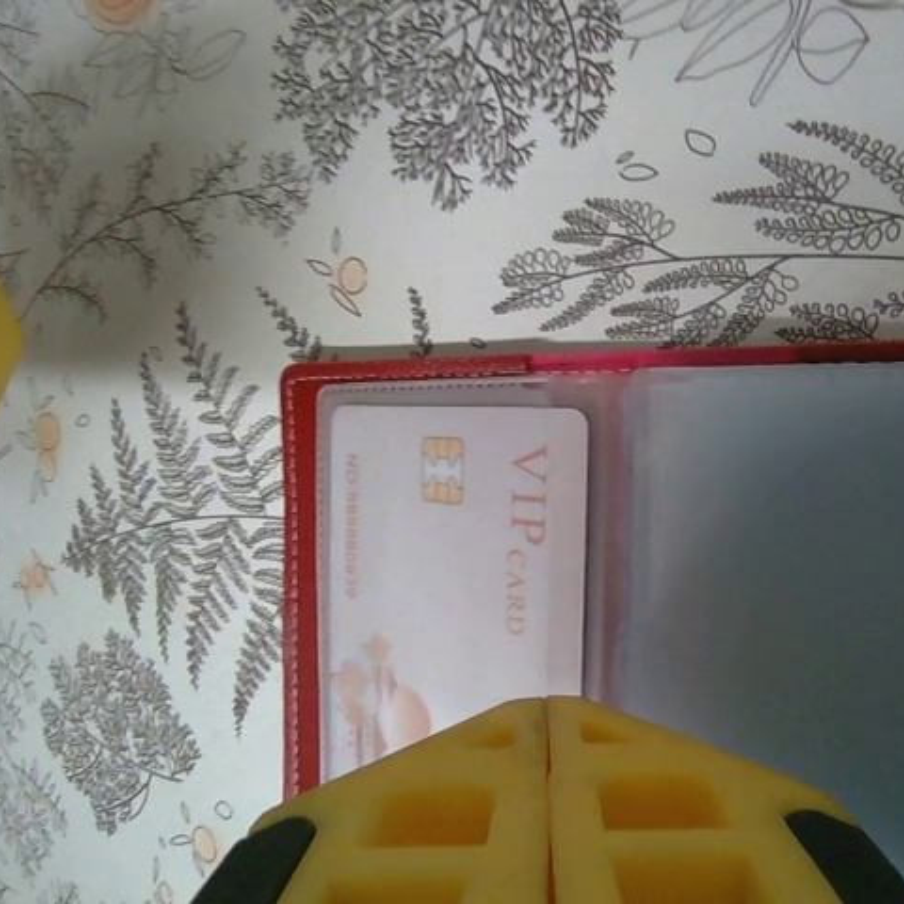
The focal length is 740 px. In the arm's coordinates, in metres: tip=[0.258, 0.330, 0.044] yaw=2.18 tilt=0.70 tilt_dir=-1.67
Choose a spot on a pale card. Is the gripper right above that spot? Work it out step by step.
Pale card: pixel (456, 547)
Where the gripper would land: (635, 676)
Gap right in the picture: about -0.033 m
Gap up in the picture: about 0.019 m
Picture right, in the arm's axes = (cos(yaw), sin(yaw)) = (cos(2.18), sin(2.18)) = (-0.572, 0.820)
Picture up, in the arm's axes = (-sin(yaw), cos(yaw)) = (-0.820, -0.572)
Move = gap right * picture right + gap up * picture up = -0.033 * (-0.572, 0.820) + 0.019 * (-0.820, -0.572) = (0.003, -0.038) m
Goal = tip + move = (0.258, 0.330) + (0.003, -0.038) = (0.261, 0.292) m
Length of the move = sqrt(0.003^2 + (-0.038)^2) = 0.038 m
Lined up (within 0.02 m)? 0.038 >= 0.02, so no
